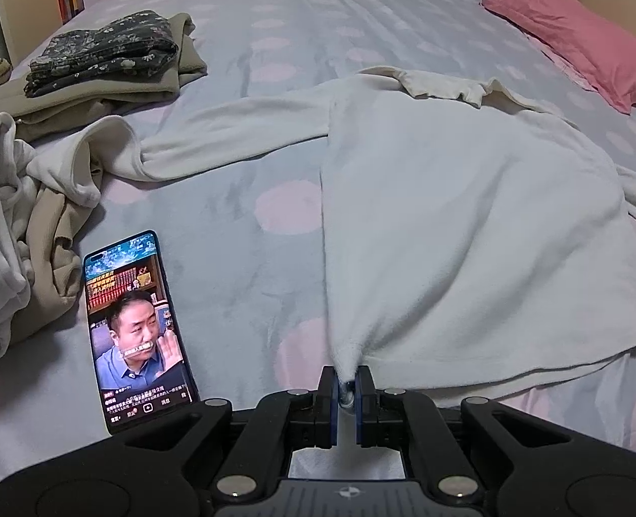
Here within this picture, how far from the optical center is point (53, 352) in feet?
0.794

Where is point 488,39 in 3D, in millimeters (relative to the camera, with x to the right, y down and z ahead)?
(427, -585, 788)

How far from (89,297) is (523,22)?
52.14 inches

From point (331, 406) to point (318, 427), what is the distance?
1.2 centimetres

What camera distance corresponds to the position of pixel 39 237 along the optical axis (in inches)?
9.79

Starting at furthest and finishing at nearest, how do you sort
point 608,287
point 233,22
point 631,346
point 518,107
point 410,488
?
1. point 233,22
2. point 518,107
3. point 608,287
4. point 631,346
5. point 410,488

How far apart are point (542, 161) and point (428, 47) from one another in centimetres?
41.5

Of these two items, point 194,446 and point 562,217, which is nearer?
point 194,446

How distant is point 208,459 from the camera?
7.2cm

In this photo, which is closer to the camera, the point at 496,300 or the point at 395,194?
the point at 496,300

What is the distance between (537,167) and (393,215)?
227 mm

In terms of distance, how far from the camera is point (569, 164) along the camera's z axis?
1.321 feet

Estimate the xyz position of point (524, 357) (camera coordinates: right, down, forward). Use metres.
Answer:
(0.154, 0.073, 0.244)

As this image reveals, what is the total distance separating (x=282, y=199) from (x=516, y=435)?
30.0cm

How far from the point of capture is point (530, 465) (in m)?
0.056

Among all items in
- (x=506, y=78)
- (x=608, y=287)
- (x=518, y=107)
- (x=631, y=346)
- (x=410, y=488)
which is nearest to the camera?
(x=410, y=488)

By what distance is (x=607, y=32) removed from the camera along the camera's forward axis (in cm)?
69.6

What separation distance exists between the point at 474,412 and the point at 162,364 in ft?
0.716

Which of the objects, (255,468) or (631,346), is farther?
(631,346)

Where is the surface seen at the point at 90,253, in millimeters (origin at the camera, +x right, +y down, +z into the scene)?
(-201, -8, 288)

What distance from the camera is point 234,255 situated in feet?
1.007

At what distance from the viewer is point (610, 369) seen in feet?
0.844

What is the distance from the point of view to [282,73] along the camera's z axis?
1.702 feet
